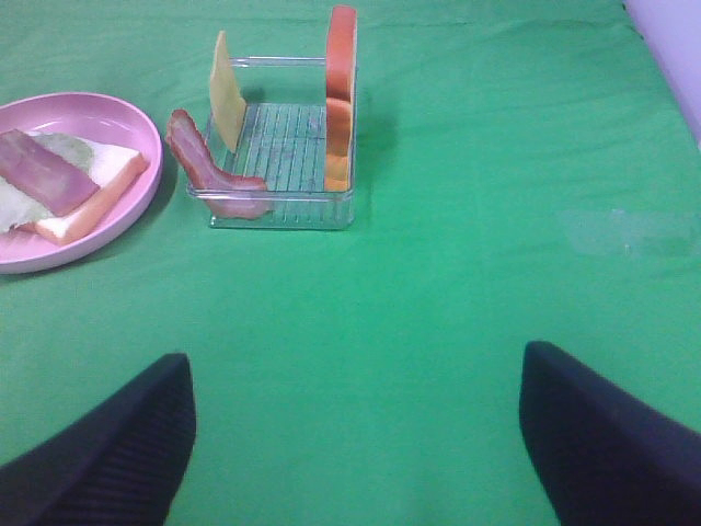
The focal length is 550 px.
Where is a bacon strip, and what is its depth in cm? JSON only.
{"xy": [33, 169], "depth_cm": 47.1}
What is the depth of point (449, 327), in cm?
40.9
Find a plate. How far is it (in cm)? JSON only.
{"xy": [99, 117], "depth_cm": 54.5}
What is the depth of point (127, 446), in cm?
8.7
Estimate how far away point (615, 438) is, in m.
0.08
